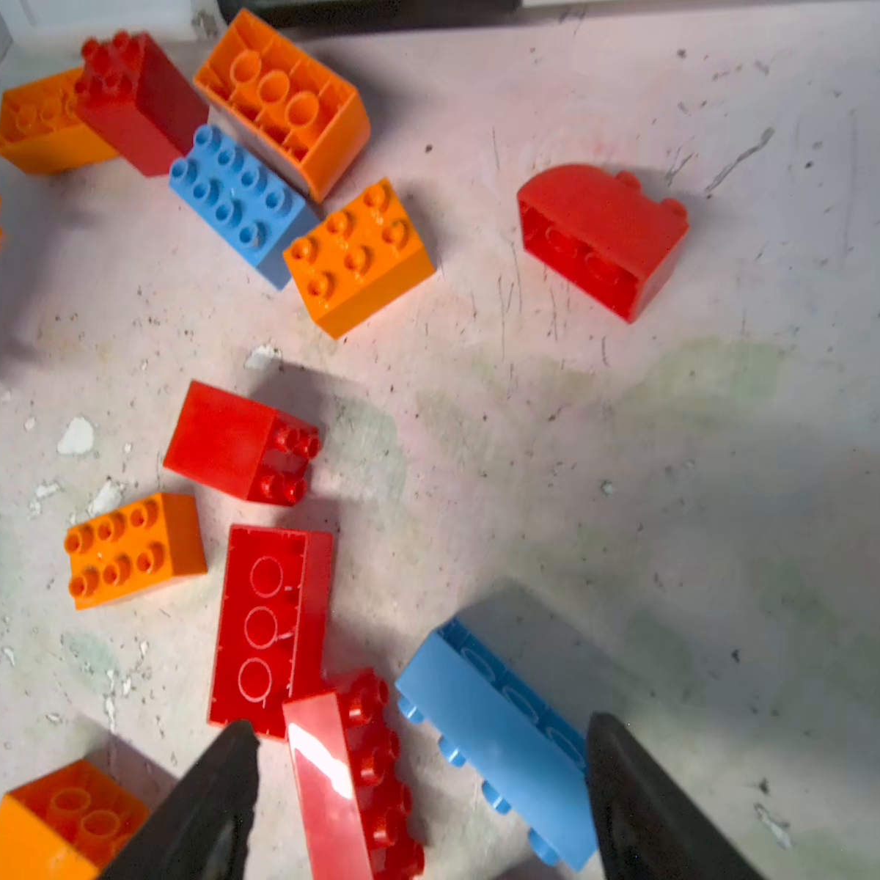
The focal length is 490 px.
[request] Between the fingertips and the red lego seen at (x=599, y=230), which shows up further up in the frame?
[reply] the red lego seen at (x=599, y=230)
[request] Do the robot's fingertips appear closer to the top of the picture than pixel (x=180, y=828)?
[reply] yes
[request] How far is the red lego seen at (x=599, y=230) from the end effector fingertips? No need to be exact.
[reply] roughly 5 inches
